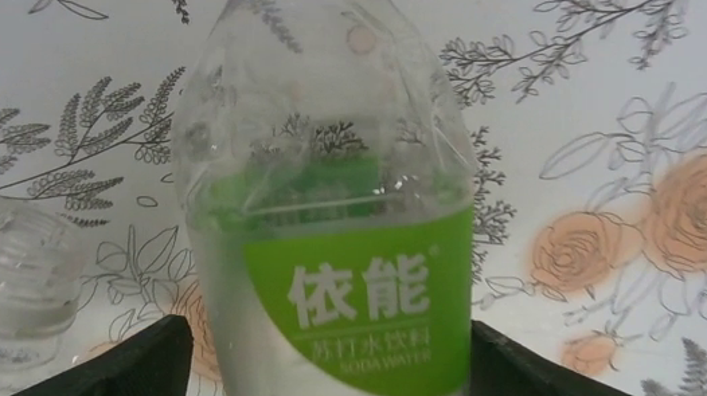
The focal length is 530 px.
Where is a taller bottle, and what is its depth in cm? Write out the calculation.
Position in the image: (319, 313)
Edges: (200, 276), (470, 232)
Apparent size = √((470 − 200)² + (276 − 232)²) = 274 px
Real size ≈ 5.3 cm
Distance = focal length × real size ÷ apparent size = 530 × 5.3 ÷ 274 = 10.3 cm
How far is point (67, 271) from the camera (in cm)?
12.5
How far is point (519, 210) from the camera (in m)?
0.153
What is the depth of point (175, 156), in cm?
14.1
